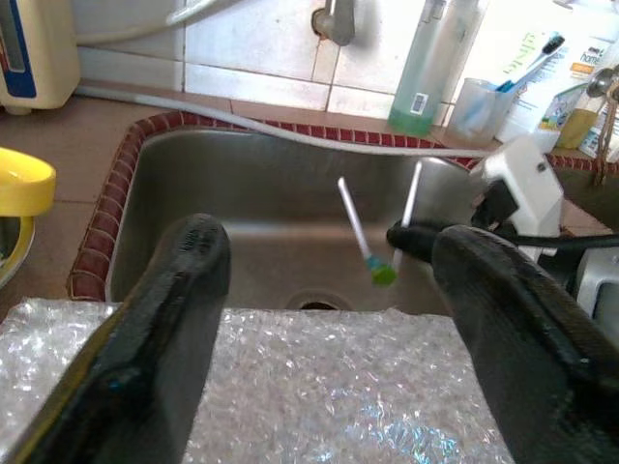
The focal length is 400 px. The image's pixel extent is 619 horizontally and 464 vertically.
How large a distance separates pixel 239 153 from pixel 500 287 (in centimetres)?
41.4

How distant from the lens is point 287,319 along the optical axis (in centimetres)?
17.9

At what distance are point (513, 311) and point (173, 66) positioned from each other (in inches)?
19.70

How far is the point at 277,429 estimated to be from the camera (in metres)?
0.14

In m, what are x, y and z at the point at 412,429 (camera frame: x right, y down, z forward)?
(0.039, 0.078, 0.151)

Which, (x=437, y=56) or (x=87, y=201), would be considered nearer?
(x=87, y=201)

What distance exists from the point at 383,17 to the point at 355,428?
0.51 metres

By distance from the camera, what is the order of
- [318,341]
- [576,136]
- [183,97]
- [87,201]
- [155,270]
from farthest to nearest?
[576,136], [183,97], [87,201], [318,341], [155,270]

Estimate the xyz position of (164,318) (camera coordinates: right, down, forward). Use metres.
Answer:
(-0.024, 0.014, 0.064)

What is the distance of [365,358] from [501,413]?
0.10 meters

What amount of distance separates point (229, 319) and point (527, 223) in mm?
176

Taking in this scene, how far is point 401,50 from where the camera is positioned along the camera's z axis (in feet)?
1.77

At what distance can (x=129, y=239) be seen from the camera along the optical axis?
295 millimetres

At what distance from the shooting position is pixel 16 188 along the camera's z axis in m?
0.18

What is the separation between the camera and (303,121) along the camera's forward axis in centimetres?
50.1

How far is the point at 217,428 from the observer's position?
136mm

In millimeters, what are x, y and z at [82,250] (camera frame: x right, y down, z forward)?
(-137, 12, 229)

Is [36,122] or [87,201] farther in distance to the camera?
[36,122]

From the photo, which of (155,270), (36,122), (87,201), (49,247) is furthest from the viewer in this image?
(36,122)

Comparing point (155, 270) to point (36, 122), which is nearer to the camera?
point (155, 270)

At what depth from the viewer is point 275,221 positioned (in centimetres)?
52.3

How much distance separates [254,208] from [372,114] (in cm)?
23.3

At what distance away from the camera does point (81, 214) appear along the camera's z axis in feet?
0.84
